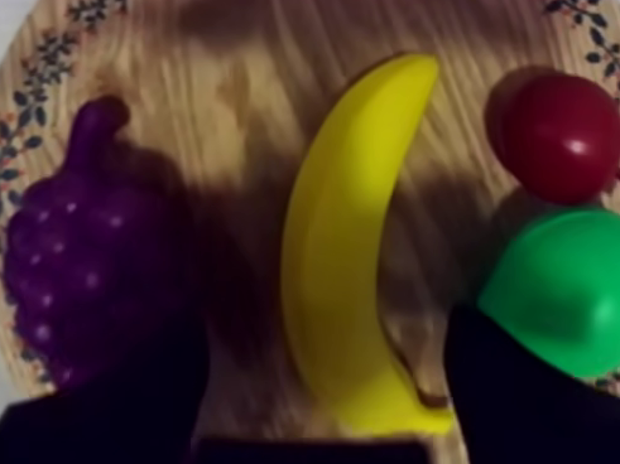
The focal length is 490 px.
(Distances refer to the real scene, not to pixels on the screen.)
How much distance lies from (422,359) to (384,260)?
0.151 ft

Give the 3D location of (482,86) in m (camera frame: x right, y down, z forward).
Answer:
(0.065, -0.055, 0.172)

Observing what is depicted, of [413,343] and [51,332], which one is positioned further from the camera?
[413,343]

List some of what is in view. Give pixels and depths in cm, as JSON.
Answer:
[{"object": "banana", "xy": [344, 246], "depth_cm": 14.8}, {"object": "small red fruit", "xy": [557, 136], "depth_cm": 13.8}, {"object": "pear", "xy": [571, 290], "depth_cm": 13.7}, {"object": "round wooden board", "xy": [250, 83], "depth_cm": 16.8}]

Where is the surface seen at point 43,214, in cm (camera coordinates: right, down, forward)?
(-8.0, -0.5, 13.1)

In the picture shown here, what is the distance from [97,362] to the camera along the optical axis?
5.34 inches

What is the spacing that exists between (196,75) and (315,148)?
0.05 m

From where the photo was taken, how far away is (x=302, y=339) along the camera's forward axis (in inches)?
6.28

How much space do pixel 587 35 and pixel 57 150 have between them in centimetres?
21.1

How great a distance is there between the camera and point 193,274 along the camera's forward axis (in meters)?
0.17

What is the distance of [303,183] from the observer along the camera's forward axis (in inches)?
6.12

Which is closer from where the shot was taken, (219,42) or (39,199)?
(39,199)

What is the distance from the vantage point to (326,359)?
0.523ft

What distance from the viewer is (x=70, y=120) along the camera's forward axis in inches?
6.39

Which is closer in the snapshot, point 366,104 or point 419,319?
point 366,104

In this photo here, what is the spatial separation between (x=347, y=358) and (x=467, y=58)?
11.7 centimetres

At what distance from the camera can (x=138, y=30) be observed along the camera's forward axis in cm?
15.9

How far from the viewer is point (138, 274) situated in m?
0.14
